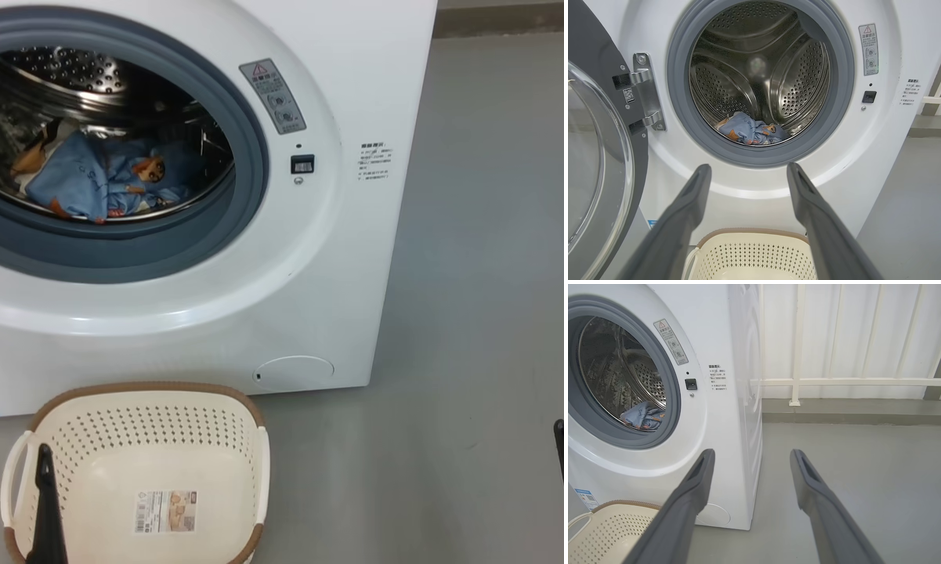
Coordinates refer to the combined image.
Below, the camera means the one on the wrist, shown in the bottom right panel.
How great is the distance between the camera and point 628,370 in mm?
639

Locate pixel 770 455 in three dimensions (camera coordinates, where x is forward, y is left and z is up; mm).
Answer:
(868, -71, -143)

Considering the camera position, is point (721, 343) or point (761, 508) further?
point (761, 508)

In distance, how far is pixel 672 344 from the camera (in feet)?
1.047

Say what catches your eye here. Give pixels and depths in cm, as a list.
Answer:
- white railing (847, 381): 108.4 cm

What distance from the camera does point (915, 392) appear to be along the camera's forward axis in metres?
1.169

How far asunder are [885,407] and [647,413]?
1.220m

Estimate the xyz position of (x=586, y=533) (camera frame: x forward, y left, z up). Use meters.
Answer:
(0.449, 0.432, -0.283)

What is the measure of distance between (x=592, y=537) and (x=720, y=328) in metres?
0.609

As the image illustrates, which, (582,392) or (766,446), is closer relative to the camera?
(582,392)

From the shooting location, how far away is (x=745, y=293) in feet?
1.213

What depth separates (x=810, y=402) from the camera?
1.209 meters

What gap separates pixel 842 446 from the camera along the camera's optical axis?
925mm

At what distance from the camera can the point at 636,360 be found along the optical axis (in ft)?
2.110

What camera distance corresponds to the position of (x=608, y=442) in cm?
45.3

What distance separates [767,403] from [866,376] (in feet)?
1.904

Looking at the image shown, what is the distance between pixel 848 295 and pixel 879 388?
567mm

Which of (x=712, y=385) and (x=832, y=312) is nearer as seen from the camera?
(x=712, y=385)
